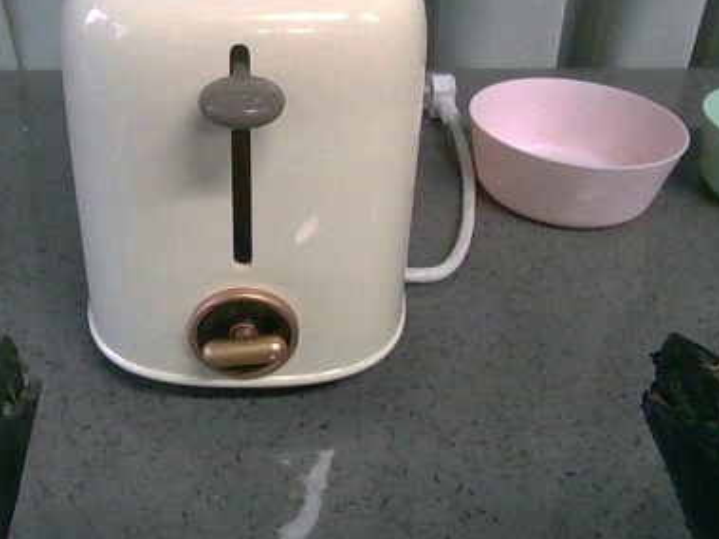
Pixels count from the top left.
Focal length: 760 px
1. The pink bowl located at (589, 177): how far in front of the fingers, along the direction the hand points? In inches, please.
10 in
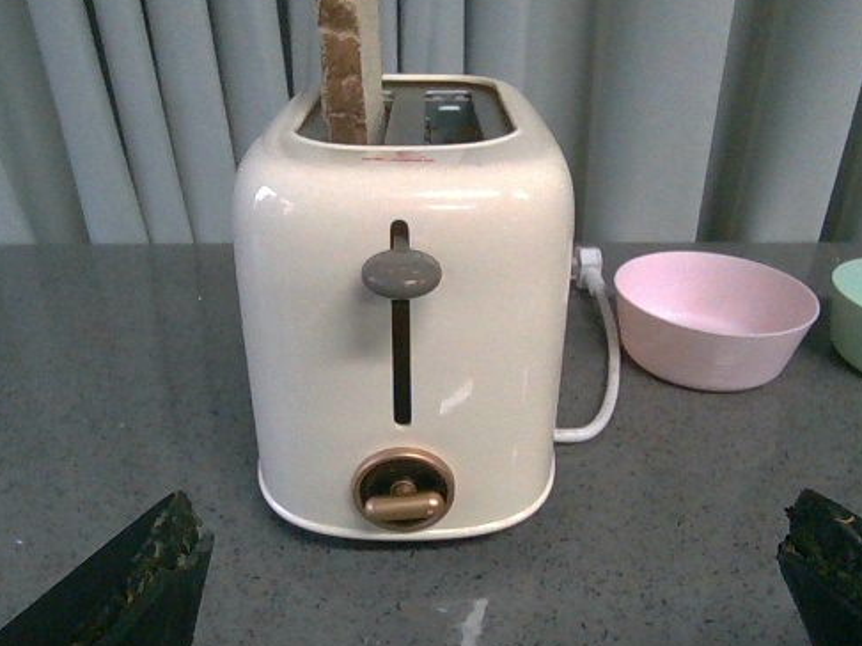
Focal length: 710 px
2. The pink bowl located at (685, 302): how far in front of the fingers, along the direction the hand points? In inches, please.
14 in
